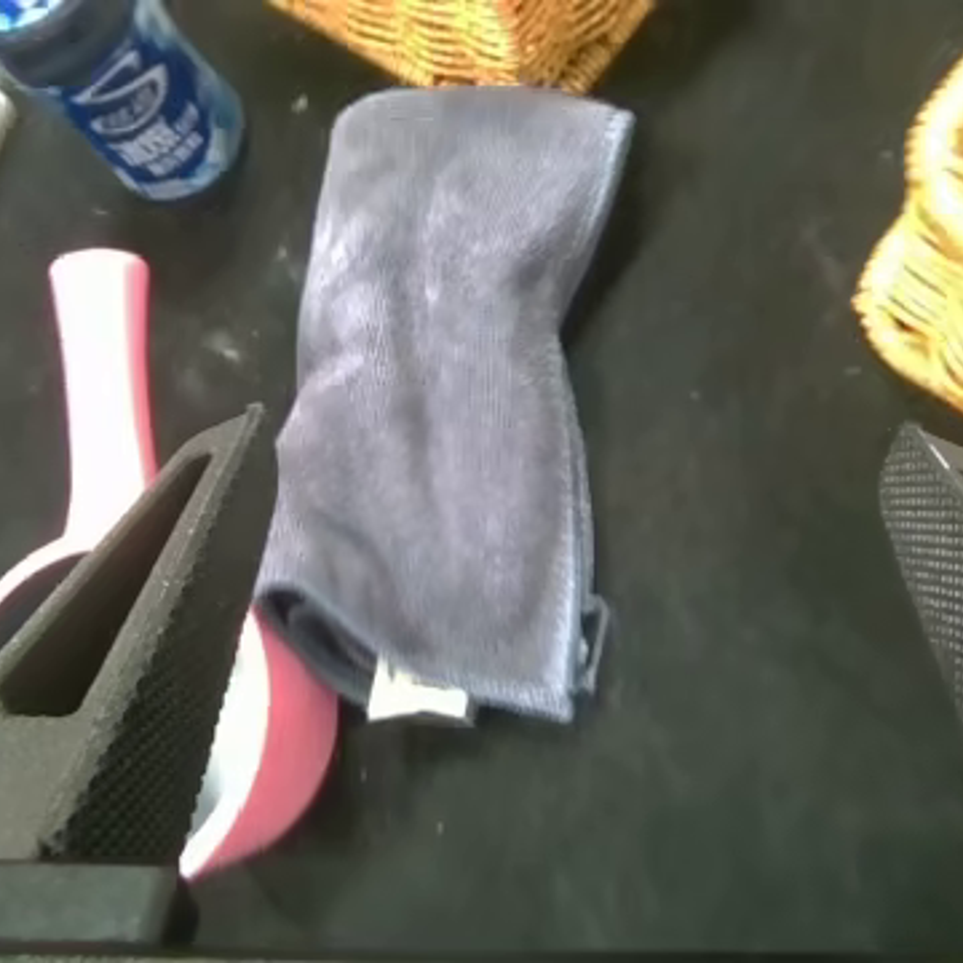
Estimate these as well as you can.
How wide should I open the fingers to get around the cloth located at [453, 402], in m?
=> 0.079
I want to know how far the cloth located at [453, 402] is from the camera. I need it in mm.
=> 234
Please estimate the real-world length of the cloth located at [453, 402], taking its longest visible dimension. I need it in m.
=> 0.179
